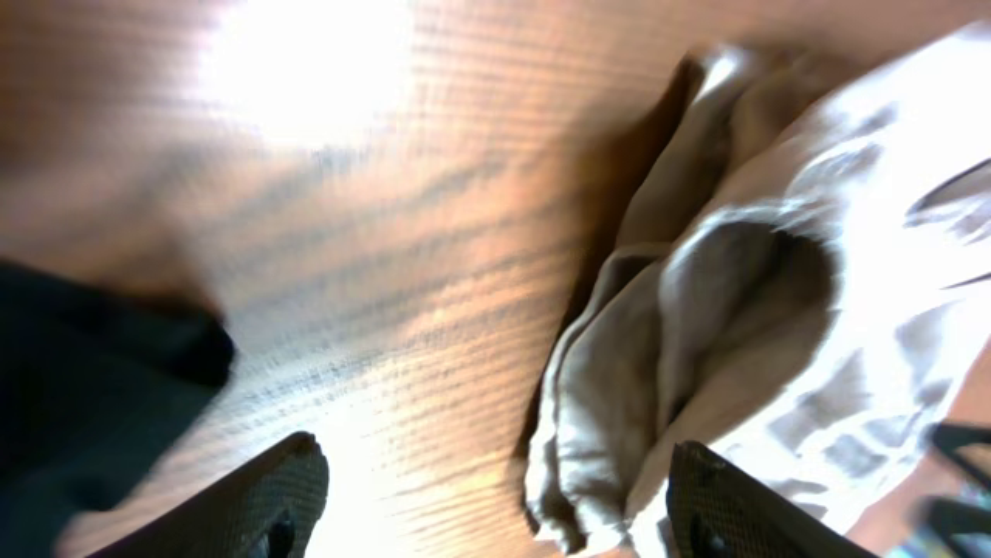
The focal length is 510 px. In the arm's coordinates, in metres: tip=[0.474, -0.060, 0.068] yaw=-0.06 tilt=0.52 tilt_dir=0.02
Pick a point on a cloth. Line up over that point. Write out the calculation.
Cloth: pixel (115, 366)
Spot straight below the gripper: (371, 301)
Error right in the image ~ -0.064 m
Error up in the image ~ 0.001 m
Image right, in the arm's axes = (cos(yaw), sin(yaw)) = (cos(-0.06), sin(-0.06)) = (0.998, -0.060)
Image up, in the arm's axes = (-sin(yaw), cos(yaw)) = (0.060, 0.998)
Move = error right * image right + error up * image up = -0.064 * (0.998, -0.060) + 0.001 * (0.060, 0.998) = (-0.064, 0.005) m
Goal = tip + move = (0.474, -0.060) + (-0.064, 0.005) = (0.410, -0.055) m
Distance to move = sqrt((-0.064)**2 + 0.005**2) = 0.064 m
Lined up before moving (within 0.02 m)? 0.064 >= 0.02, so no
